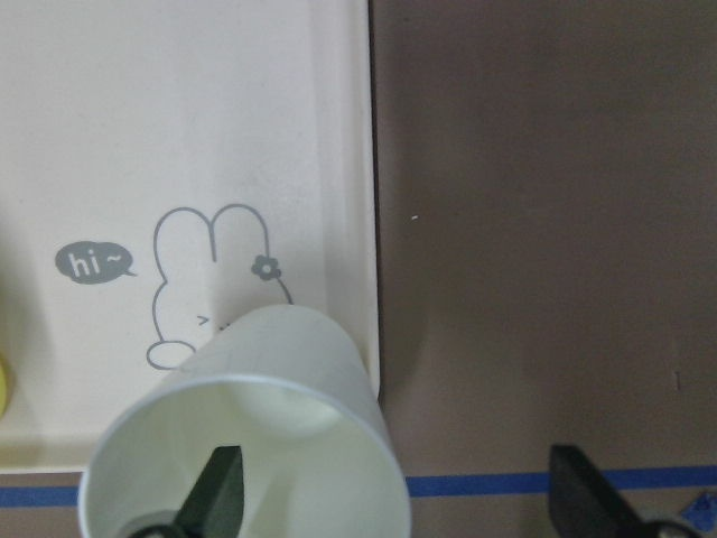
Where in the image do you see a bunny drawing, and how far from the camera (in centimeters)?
(212,258), 20.8 centimeters

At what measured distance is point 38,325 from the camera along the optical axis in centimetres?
21.5

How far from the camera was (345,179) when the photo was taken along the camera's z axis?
0.651 feet

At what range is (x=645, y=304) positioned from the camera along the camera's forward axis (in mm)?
211

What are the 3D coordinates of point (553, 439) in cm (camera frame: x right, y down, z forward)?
(8.4, 7.3, 22.6)

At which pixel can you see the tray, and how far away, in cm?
(168,111), 19.4 cm

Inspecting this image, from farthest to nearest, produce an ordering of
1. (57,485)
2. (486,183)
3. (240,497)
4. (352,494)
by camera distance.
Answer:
(57,485), (486,183), (352,494), (240,497)

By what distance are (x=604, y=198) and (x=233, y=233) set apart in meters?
0.145

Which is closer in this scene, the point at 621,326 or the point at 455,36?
the point at 455,36

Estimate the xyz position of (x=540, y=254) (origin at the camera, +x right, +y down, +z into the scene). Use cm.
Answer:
(7.1, -0.6, 20.7)

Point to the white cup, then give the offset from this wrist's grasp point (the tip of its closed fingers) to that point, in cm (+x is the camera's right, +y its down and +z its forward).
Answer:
[258, 450], offset (-5.3, 1.3, 4.6)

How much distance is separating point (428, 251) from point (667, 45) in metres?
0.113

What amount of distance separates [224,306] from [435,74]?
12.2 centimetres

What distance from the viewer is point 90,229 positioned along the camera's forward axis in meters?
0.205

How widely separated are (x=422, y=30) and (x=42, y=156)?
151mm

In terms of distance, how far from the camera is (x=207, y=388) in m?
0.200

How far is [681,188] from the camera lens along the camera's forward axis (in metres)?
0.199

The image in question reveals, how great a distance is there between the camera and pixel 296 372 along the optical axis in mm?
144

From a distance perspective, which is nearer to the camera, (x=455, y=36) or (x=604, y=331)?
(x=455, y=36)

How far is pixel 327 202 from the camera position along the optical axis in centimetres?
20.1
